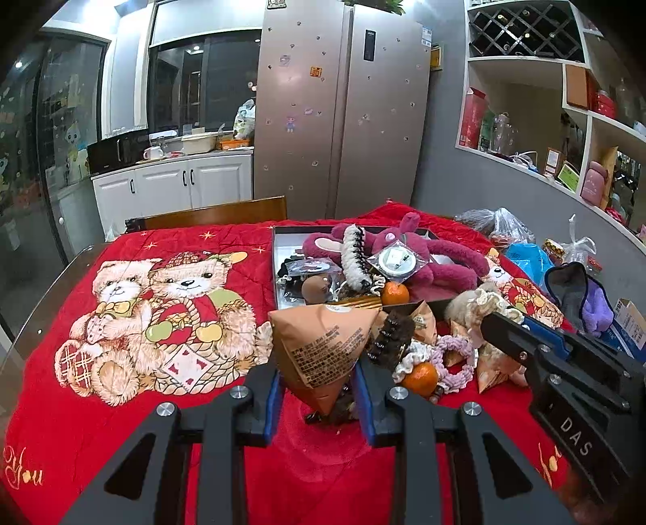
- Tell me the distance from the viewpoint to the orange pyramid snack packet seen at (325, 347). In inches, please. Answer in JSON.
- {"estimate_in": 3.6}
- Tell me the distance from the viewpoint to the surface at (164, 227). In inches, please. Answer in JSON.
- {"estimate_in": 22.5}
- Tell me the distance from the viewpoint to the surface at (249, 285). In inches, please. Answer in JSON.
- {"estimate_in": 13.6}
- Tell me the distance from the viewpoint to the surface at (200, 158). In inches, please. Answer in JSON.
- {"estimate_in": 54.1}
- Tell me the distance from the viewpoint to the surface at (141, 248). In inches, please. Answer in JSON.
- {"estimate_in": 15.9}
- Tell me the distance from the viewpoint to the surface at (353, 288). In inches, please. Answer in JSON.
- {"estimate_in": 12.1}
